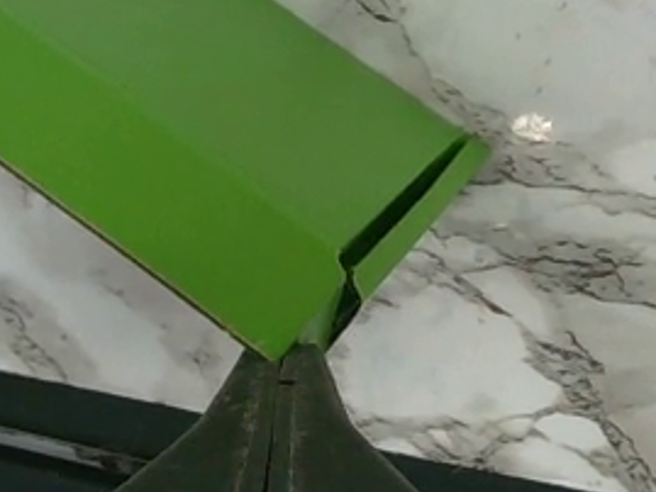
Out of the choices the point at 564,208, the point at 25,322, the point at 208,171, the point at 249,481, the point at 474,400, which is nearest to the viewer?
the point at 249,481

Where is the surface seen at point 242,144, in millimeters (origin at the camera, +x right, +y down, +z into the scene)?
(-15, -18, 168)

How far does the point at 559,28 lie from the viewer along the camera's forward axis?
204 mm

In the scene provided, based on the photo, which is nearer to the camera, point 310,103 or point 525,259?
point 310,103

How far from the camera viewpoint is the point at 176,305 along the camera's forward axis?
0.276 m

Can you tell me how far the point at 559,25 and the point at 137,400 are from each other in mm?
173

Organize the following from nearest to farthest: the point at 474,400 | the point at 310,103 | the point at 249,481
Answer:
the point at 249,481
the point at 310,103
the point at 474,400

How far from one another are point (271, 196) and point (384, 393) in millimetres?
113

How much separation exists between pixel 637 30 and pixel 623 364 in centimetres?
7.9

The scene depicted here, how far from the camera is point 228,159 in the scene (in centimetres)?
16.2

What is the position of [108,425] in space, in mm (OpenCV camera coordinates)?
(-71, 58, 308)

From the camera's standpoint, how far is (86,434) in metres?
0.315

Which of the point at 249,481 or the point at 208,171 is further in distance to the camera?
the point at 208,171

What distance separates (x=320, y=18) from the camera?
225mm

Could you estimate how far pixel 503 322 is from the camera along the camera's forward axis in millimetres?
237

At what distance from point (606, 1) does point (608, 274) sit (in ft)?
0.204

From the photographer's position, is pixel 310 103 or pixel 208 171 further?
pixel 310 103

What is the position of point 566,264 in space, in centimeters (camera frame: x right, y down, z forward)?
(5.6, 0.4, 22.5)

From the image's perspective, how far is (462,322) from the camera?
0.792 feet

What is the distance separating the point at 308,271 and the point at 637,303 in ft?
0.331

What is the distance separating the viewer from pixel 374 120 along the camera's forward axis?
203 millimetres

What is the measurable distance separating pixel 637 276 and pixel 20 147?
0.455 feet

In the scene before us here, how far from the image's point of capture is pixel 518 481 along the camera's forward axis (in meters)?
0.254
